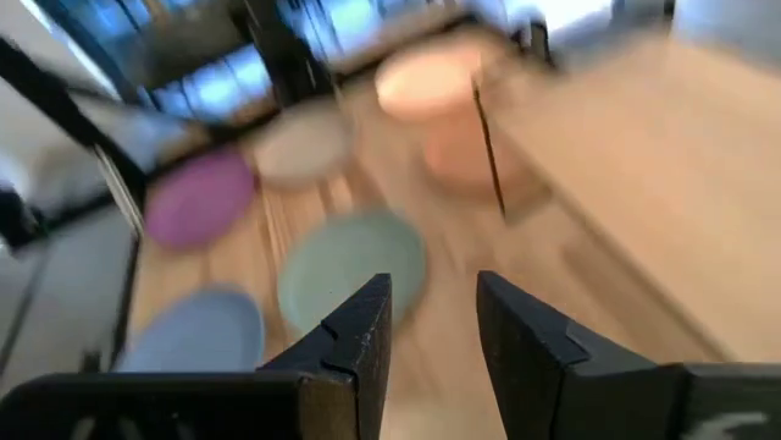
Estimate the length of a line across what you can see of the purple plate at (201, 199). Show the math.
Actual size ≈ 19.6 cm
Edge pixels: (149, 235), (251, 170)
Apparent size = √((251 - 149)² + (235 - 170)²) = 121 px
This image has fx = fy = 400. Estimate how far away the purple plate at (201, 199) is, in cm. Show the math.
Distance = focal length · actual size / apparent size = 400 · 19.6 / 121 = 64.8 cm
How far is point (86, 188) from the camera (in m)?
0.773
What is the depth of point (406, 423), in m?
0.364
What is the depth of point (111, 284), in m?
0.611
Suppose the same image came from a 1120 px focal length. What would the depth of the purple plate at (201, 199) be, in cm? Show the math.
Distance = focal length · actual size / apparent size = 1120 · 19.6 / 121 = 181.4 cm
